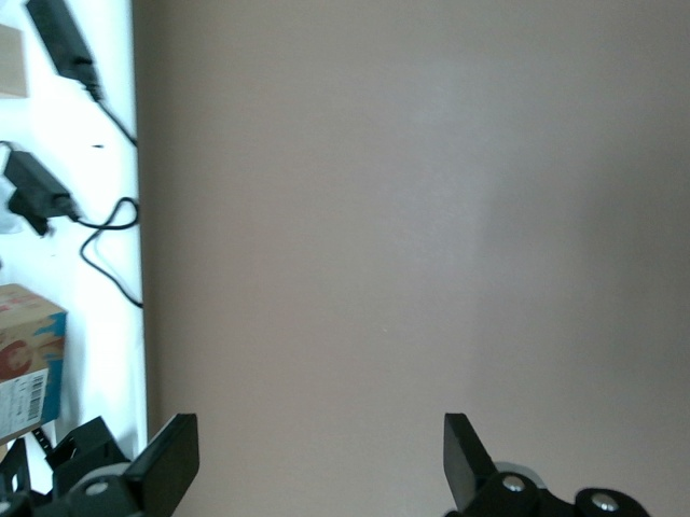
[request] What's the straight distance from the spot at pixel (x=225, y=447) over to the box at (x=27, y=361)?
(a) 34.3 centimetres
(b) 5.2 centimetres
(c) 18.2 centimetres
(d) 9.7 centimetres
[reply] a
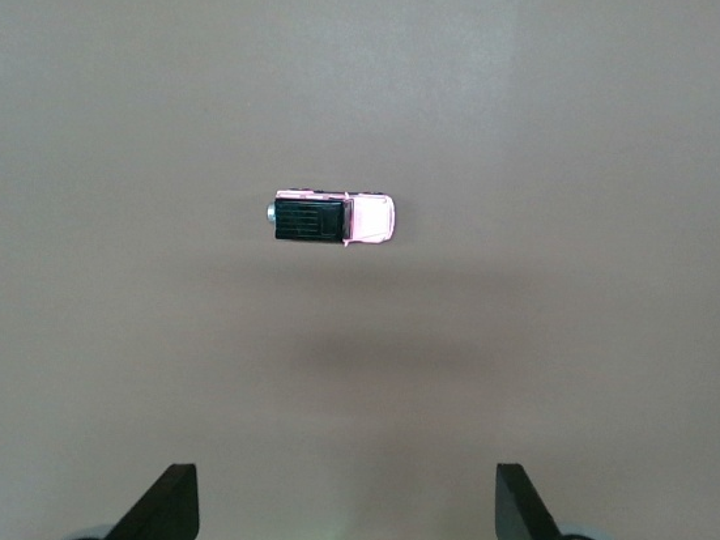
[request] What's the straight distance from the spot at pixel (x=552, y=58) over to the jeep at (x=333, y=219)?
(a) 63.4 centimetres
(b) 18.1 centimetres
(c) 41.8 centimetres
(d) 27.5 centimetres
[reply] d
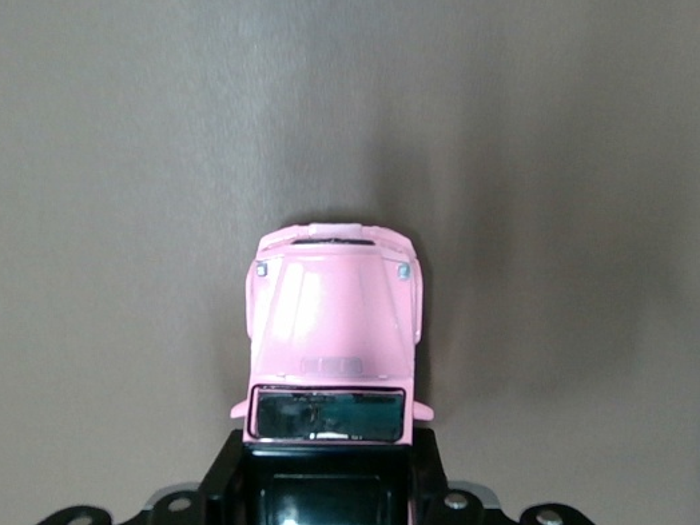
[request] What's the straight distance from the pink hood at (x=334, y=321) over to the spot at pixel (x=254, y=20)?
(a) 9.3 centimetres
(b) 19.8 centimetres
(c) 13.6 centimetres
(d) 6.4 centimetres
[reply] a
